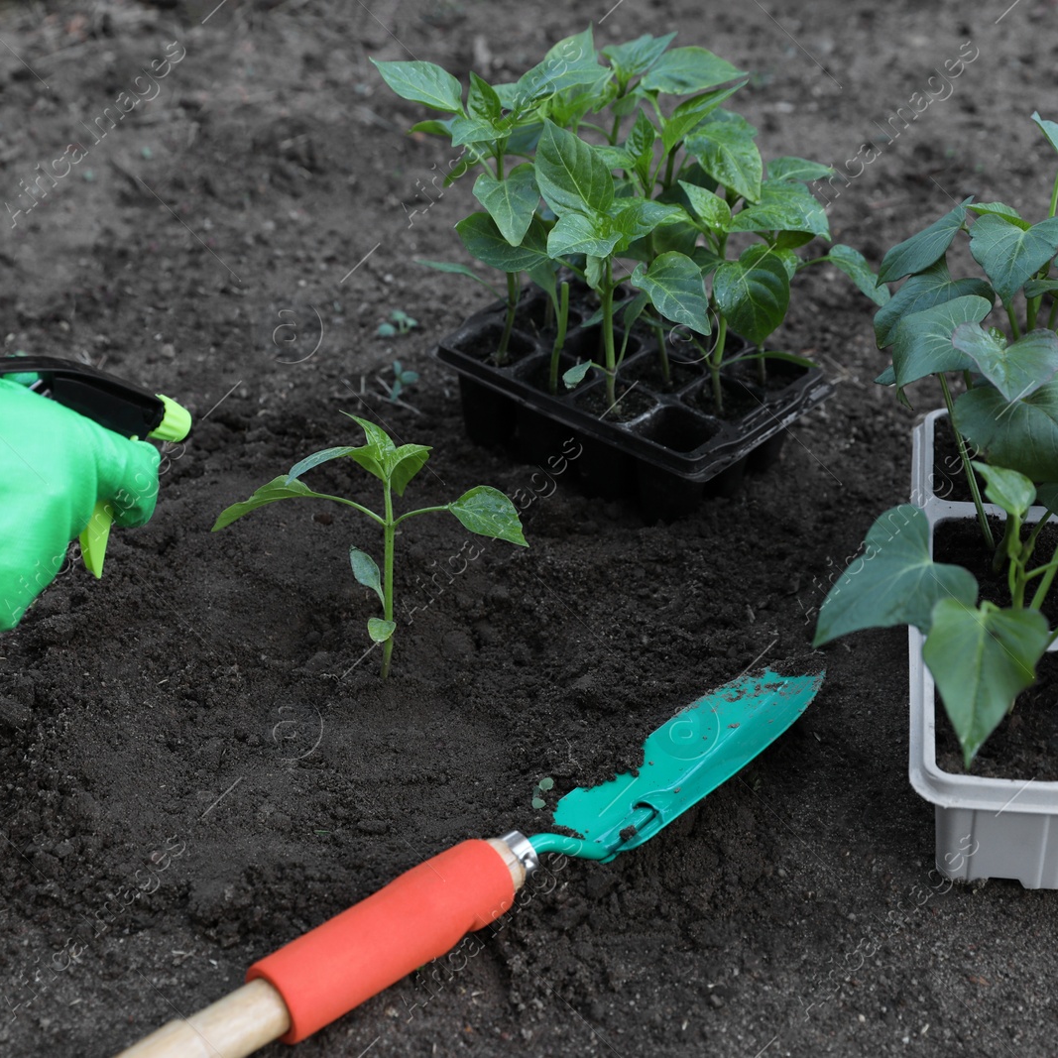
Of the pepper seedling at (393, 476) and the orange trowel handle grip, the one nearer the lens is the orange trowel handle grip.
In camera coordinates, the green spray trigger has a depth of 76 cm.
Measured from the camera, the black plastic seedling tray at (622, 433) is 85 cm away.
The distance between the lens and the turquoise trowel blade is 74 cm.
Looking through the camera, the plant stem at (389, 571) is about 78 cm away.
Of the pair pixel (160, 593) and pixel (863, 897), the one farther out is pixel (160, 593).
